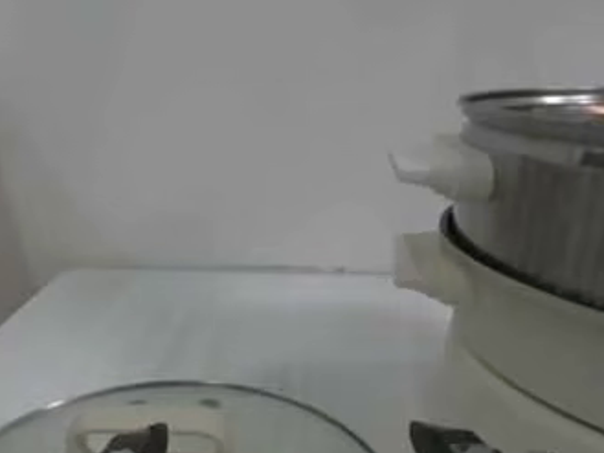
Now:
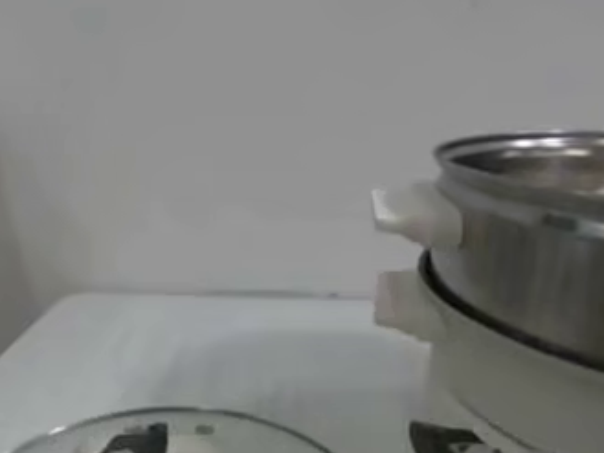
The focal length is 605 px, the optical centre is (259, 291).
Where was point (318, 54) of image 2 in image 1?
[326, 13]
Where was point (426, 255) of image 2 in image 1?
[449, 216]
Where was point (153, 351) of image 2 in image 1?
[155, 324]
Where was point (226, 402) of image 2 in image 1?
[232, 375]
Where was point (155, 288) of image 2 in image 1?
[156, 262]
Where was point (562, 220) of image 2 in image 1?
[603, 158]
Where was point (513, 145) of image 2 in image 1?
[542, 102]
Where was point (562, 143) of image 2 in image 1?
[593, 101]
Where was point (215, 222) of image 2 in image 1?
[219, 193]
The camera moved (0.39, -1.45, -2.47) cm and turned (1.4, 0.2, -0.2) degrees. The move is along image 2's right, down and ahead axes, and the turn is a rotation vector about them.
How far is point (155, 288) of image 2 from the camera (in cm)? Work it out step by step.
In image 1: (156, 262)
Lens distortion: small
Without the rotation = (156, 262) rotated by (-1.4, -0.2, 0.2) degrees = (154, 276)
Parallax in y = 276 - 288 = -12 px
Pixels from centre = 276 - 291 = -15 px
Depth = (focal length · move down - pixels from centre · move ahead) / parallax = (605 · (-1.45) - (-15) · (-2.47)) / (-12) = (-877.25 - 37.05) / (-12) = -914.3 / (-12) = 76.2 cm
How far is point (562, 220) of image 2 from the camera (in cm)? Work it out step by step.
In image 1: (603, 158)
Lens distortion: small
Without the rotation = (603, 158) rotated by (-1.4, -0.2, 0.2) degrees = (599, 175)
Parallax in y = 175 - 220 = -45 px
Pixels from centre = 175 - 291 = -116 px
Depth = (focal length · move down - pixels from centre · move ahead) / parallax = (605 · (-1.45) - (-116) · (-2.47)) / (-45) = (-877.25 - 286.52) / (-45) = -1163.77 / (-45) = 25.9 cm
